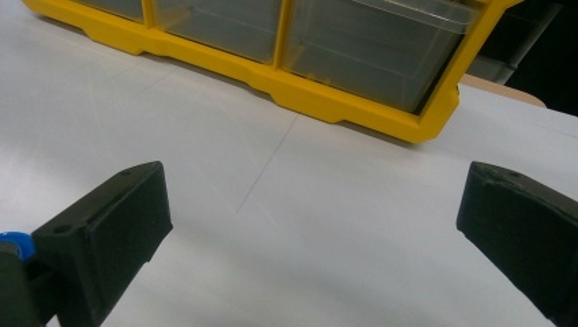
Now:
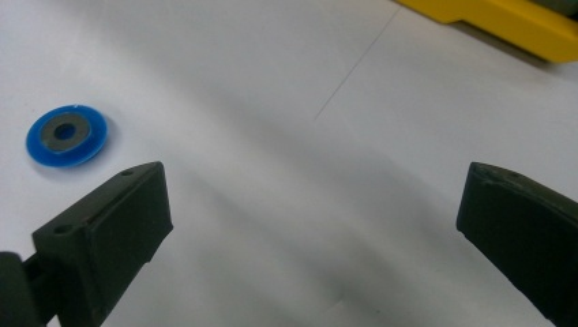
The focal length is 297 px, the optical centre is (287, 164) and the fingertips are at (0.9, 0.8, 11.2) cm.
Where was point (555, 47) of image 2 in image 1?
[410, 133]
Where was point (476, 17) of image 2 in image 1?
[352, 117]
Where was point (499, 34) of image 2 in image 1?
[372, 127]
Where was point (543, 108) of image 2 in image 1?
[415, 176]
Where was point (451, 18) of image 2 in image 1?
[336, 119]
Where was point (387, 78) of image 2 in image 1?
[295, 169]
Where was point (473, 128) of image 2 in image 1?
[368, 199]
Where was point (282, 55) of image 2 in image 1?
[205, 161]
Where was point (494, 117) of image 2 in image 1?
[382, 188]
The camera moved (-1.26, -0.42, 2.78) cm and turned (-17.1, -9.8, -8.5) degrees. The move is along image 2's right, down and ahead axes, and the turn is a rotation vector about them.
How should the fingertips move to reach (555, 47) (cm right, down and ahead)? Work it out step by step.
Same point in image 1: (410, 133)
Lens distortion: small
Without the rotation = (410, 133) rotated by (17.1, 9.8, 8.5) degrees = (499, 57)
Disparity in x = 499 - 555 = -56 px
Pixels from centre = 499 - 287 = 212 px
Depth = (focal length * move right - pixels from centre * move ahead) / disparity = (297 * (-1.26) - 212 * 2.78) / (-56) = (-374.22 - 589.36) / (-56) = -963.58 / (-56) = 17.2 cm
Right of the camera = (x - centre x) * depth / focal length = (555 - 287) * 17.2 / 297 = 15.5 cm
Down from the camera = (y - centre y) * depth / focal length = (47 - 164) * 17.2 / 297 = -6.8 cm
Offset = (right, down, depth) - fingertips = (15.5, -6.8, 17.2) - (0.9, 0.8, 11.2) = (14.6, -7.6, 6.0) cm
Would closing now pinch that exact spot? no
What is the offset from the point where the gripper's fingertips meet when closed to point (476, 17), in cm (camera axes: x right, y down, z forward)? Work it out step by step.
Same point in image 1: (352, 117)
Lens distortion: small
Without the rotation = (352, 117) rotated by (17.1, 9.8, 8.5) degrees = (432, 29)
Disparity in x = 432 - 476 = -44 px
Pixels from centre = 432 - 287 = 145 px
Depth = (focal length * move right - pixels from centre * move ahead) / disparity = (297 * (-1.26) - 145 * 2.78) / (-44) = (-374.22 - 403.1) / (-44) = -777.32 / (-44) = 17.7 cm
Right of the camera ≈ 11.4 cm
Down from the camera ≈ -8.9 cm
Offset = (right, down, depth) - fingertips = (11.4, -8.9, 17.7) - (0.9, 0.8, 11.2) = (10.5, -9.7, 6.5) cm
Would closing now pinch that exact spot? no
